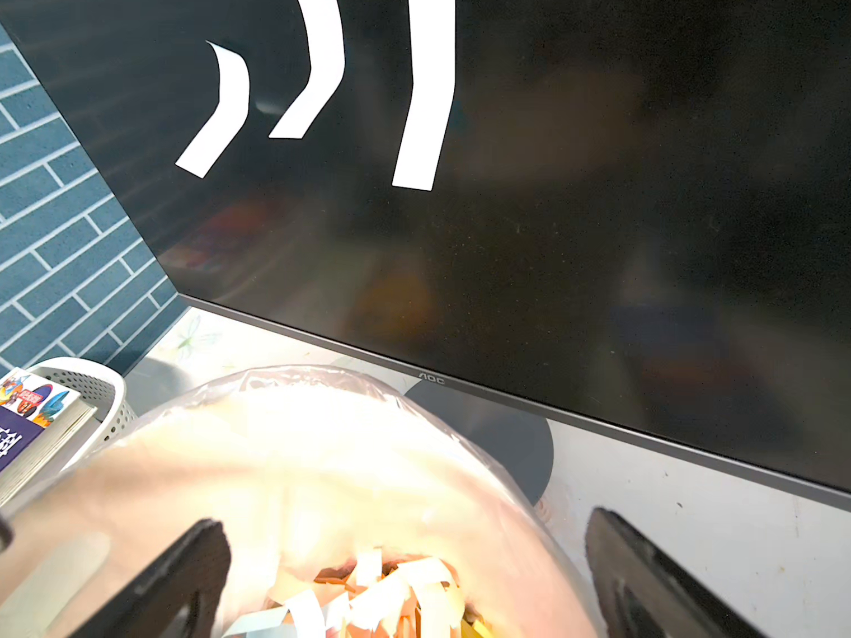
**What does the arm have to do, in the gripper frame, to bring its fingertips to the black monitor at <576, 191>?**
Right by 8.3 centimeters, up by 5.6 centimeters and forward by 12.0 centimeters

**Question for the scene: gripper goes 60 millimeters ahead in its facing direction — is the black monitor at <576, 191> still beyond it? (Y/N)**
Y

